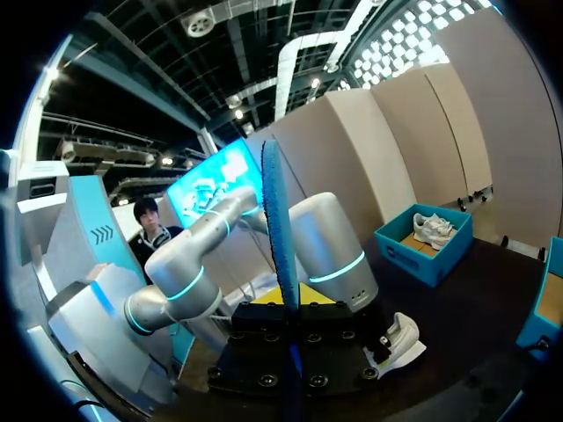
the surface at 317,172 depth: 6.2 feet.
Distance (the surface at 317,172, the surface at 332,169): 0.5 feet.
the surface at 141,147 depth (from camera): 13.8 feet.
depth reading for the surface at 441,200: 5.8 feet.
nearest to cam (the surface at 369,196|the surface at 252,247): The surface at 369,196.
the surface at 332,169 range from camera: 6.0 feet.
